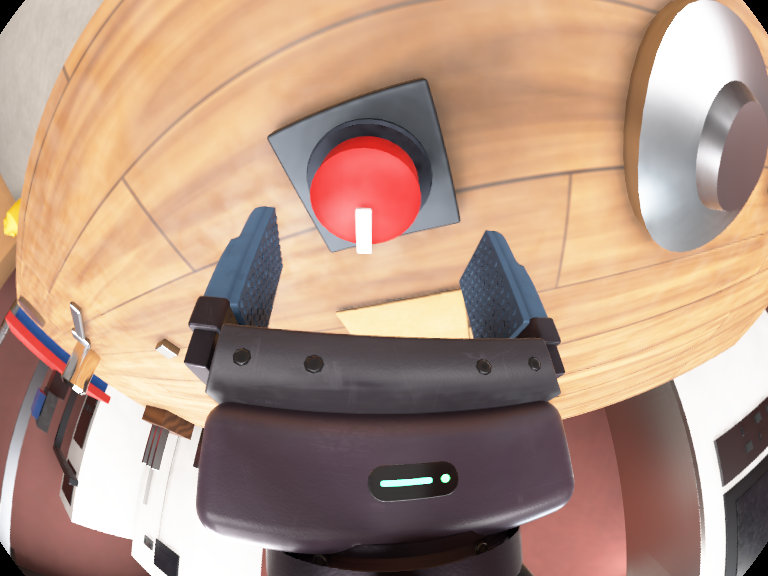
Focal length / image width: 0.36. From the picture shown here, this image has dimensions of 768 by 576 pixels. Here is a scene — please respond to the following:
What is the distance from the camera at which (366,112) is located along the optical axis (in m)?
0.124

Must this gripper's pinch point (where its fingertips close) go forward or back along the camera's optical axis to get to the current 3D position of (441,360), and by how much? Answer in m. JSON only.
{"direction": "back", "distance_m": 0.062}

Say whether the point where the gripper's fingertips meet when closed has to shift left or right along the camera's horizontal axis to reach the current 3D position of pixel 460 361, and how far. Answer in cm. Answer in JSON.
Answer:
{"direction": "right", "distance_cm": 2.2}

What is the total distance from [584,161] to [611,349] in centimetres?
33.9

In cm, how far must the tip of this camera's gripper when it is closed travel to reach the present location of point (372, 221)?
1.7

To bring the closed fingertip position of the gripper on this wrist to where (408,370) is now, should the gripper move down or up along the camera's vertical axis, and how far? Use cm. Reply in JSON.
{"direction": "down", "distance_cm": 3.9}

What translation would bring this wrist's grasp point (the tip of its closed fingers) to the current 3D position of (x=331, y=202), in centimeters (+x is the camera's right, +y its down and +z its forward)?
(-2.4, -2.3, 0.0)

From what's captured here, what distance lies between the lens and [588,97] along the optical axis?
10.8 cm

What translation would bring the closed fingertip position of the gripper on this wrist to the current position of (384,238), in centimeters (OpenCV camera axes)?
(0.2, -0.7, 1.7)

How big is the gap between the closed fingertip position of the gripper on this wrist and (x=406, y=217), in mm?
22

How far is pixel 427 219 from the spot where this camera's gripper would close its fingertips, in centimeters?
5.7

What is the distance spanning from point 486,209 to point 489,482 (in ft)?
0.555

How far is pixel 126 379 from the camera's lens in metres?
0.626

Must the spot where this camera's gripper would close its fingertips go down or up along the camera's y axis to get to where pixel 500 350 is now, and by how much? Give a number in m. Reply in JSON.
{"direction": "down", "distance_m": 0.037}

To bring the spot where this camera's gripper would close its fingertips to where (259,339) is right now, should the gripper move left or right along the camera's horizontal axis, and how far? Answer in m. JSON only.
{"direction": "left", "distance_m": 0.028}

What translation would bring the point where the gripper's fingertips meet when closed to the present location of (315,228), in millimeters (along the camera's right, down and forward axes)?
(-48, -24, 66)

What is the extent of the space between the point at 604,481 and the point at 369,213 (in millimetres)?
4349

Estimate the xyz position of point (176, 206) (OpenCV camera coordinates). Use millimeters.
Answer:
(-171, -67, 177)

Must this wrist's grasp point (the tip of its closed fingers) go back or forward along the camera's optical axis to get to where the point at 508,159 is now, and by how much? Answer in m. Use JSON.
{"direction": "forward", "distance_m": 0.019}

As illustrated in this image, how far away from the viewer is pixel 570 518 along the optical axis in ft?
6.702
